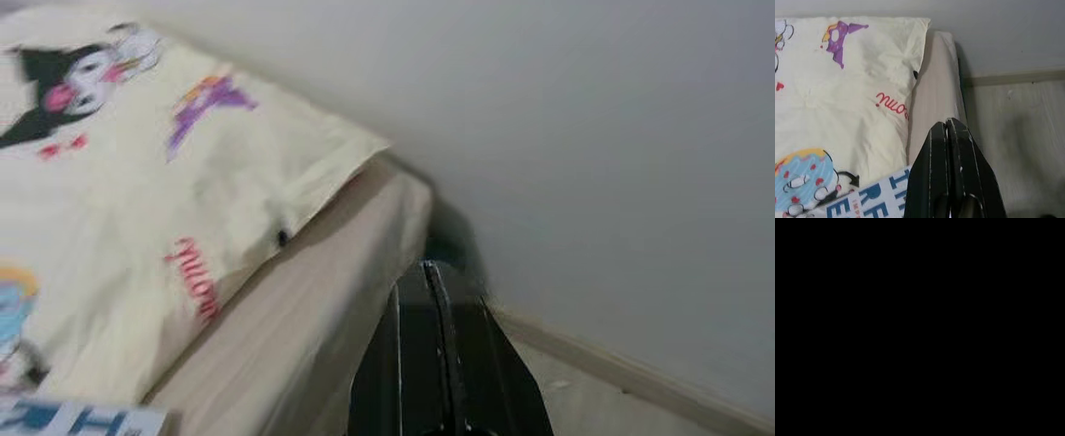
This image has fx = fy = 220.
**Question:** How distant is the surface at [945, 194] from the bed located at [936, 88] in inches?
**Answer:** I get 18.4 inches.

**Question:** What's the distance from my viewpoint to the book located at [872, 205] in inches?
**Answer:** The book located at [872, 205] sits about 15.6 inches away.

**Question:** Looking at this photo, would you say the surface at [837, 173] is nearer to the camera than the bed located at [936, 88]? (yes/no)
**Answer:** yes

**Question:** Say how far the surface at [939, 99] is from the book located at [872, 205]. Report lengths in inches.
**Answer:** The distance is about 10.1 inches.

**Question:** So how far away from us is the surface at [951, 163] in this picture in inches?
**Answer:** Close to 3.1 inches.

